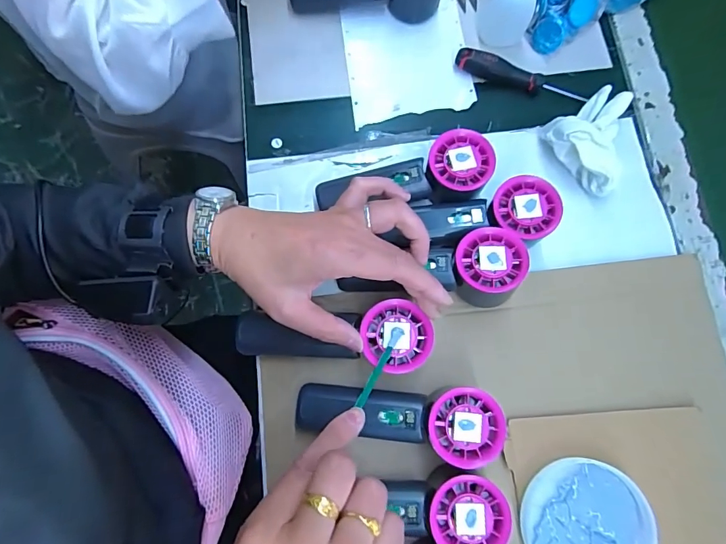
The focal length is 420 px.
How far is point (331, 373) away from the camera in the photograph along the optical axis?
1.208 ft

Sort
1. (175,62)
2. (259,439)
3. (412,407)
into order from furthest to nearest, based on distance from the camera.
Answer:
(175,62)
(259,439)
(412,407)

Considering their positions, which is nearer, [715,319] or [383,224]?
[383,224]

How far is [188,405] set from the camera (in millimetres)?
367

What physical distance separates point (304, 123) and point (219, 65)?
26.5 cm

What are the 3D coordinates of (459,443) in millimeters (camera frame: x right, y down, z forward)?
(71, 127, 312)

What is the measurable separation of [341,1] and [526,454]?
1.550 feet

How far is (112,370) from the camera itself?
1.171 ft

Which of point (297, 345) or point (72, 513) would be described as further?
point (297, 345)

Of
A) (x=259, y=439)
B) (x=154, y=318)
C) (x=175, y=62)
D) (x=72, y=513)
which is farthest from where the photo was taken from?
(x=175, y=62)

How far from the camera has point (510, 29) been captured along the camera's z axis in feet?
1.44

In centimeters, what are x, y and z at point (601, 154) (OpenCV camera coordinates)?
(21.7, -10.8, 38.6)

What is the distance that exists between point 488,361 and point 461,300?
60mm

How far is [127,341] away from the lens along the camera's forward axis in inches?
14.64

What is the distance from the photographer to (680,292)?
39.1 centimetres

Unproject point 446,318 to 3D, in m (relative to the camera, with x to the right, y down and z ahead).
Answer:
(0.076, 0.042, 0.385)

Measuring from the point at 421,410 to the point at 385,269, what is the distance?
0.12 m

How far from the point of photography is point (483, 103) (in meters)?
0.44

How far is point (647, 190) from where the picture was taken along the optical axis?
1.357 feet

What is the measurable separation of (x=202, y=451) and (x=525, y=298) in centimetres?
31.4

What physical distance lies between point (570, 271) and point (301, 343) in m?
0.26

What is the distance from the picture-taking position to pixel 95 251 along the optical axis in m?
0.31

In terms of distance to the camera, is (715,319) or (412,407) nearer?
(412,407)
